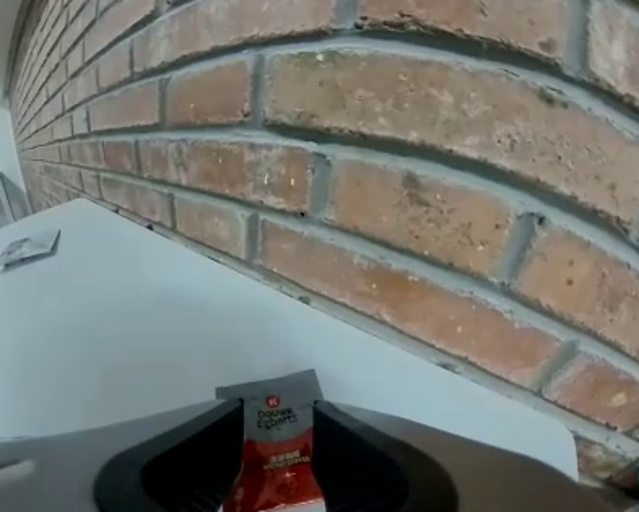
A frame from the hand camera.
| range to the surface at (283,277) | 207 millimeters. |
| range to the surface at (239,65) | 151 millimeters. |
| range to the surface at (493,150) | 108 millimeters. |
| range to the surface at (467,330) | 147 millimeters. |
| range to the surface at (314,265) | 187 millimeters. |
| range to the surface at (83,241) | 240 millimeters. |
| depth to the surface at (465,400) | 142 millimeters. |
